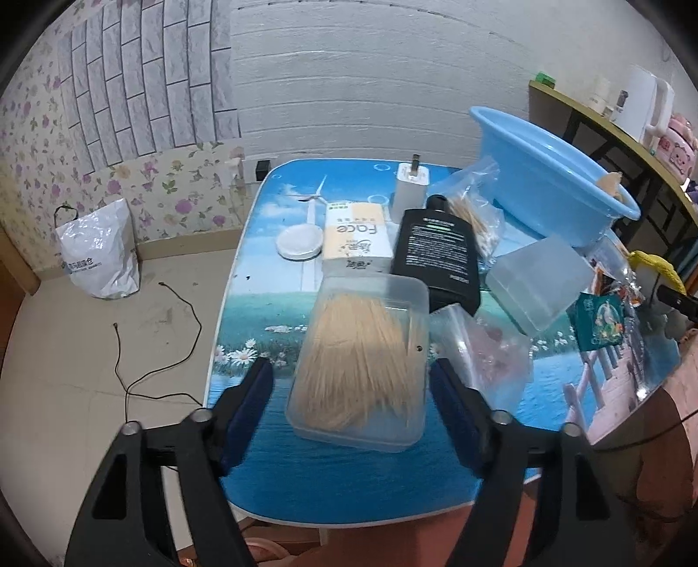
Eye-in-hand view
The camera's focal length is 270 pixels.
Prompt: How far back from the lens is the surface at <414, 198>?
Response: 20.3 cm

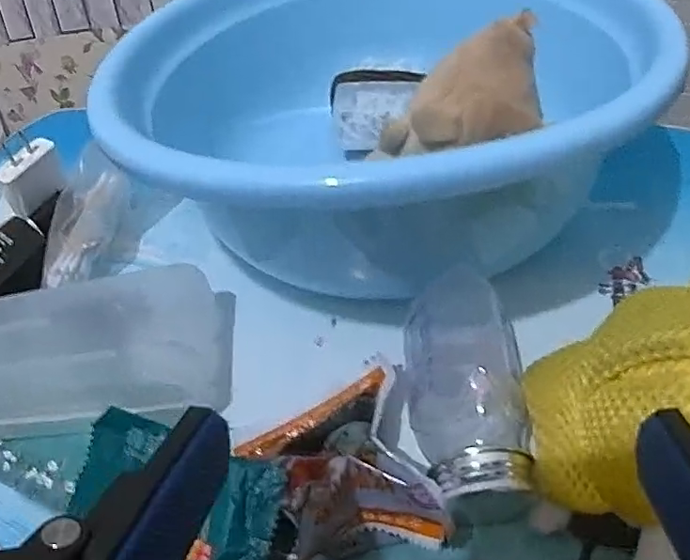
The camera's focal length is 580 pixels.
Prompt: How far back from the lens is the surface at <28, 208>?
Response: 29.3 cm

